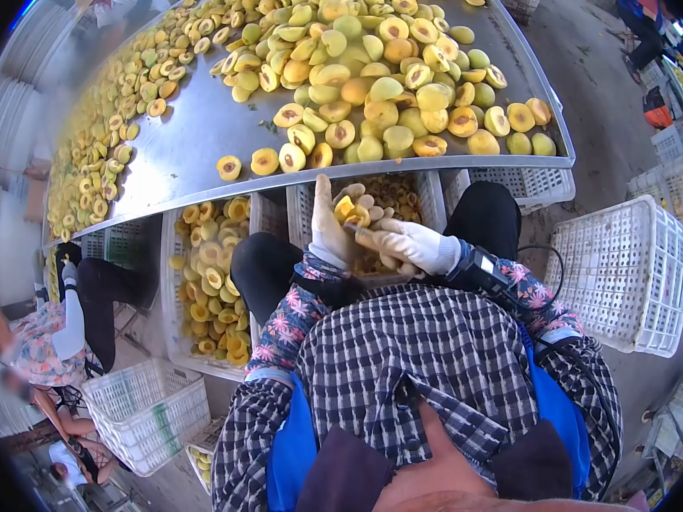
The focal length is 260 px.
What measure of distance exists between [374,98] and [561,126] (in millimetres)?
393

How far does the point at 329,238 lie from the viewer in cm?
37.3

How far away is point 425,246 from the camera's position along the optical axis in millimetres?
336

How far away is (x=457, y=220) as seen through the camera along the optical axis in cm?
46.8

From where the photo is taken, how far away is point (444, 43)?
371mm

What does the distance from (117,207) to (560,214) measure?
1543 mm

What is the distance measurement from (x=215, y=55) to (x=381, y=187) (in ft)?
2.222

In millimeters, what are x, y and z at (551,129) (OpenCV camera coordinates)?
(449, -268, 378)

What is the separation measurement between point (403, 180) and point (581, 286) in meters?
0.640

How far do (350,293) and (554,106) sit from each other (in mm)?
567

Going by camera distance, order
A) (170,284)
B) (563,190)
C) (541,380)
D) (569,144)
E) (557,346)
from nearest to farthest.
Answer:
1. (541,380)
2. (557,346)
3. (569,144)
4. (563,190)
5. (170,284)

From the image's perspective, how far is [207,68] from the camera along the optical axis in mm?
546

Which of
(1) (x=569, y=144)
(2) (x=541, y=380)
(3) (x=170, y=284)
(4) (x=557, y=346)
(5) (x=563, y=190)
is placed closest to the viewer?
(2) (x=541, y=380)

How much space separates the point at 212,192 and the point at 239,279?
18.2cm

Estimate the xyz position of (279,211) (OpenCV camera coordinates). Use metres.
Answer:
(-0.182, -0.131, 0.755)

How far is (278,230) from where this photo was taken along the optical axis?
767 mm

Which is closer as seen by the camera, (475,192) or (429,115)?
(429,115)

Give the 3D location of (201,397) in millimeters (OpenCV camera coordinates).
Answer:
(-609, 615, 898)

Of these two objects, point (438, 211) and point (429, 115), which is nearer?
point (429, 115)

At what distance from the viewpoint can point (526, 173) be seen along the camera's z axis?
72.0 cm

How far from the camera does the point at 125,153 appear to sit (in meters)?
0.586

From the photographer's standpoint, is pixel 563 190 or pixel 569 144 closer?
pixel 569 144

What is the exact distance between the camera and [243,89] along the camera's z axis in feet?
1.576
